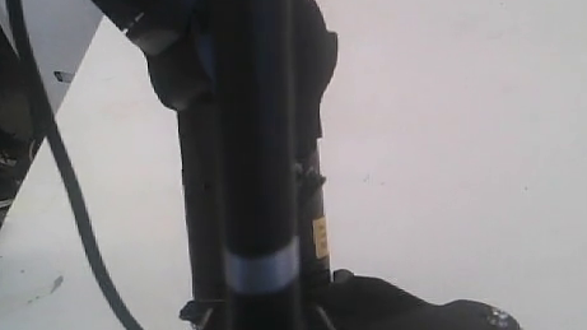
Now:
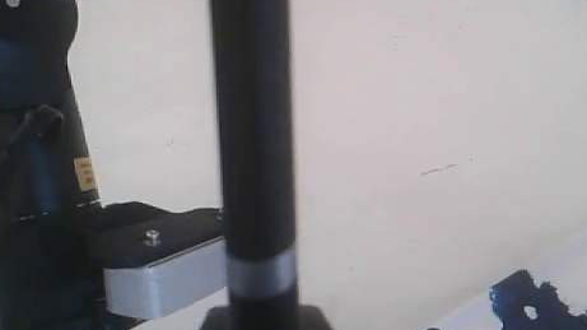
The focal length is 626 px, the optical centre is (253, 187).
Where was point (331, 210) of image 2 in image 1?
[571, 293]
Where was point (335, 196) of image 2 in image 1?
[575, 275]
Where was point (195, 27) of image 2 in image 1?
[395, 48]
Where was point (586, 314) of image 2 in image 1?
out of view
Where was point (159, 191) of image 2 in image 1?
[355, 236]
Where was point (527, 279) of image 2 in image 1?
out of view
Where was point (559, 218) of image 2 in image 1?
out of view
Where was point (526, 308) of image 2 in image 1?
out of view
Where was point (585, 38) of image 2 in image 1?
out of view
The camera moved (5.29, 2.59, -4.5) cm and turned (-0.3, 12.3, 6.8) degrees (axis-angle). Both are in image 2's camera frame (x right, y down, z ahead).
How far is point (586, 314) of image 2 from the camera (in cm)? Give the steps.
Same point in image 1: out of view, so can't triangulate
Depth by eye ≈ 35.3 cm
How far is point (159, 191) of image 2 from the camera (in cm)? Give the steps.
Same point in image 1: (355, 236)
Lens distortion: small
Without the rotation = (355, 236) rotated by (0.3, -12.3, -6.8) degrees = (225, 228)
Disparity in x = 225 - 159 = 66 px
Pixels from centre = 225 - 253 = -28 px
Depth = (focal length · move right - pixels from centre · move ahead) / disparity = (626 · 5.29 - (-28) · (-4.5)) / 66 = (3311.54 - 126) / 66 = 3185.54 / 66 = 48.3 cm
